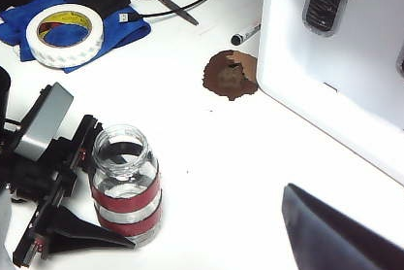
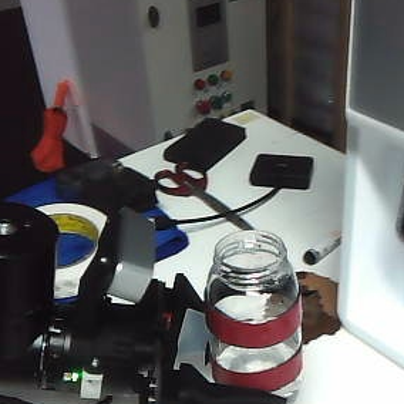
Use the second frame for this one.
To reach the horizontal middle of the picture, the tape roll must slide right.
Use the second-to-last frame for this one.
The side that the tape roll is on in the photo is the left.
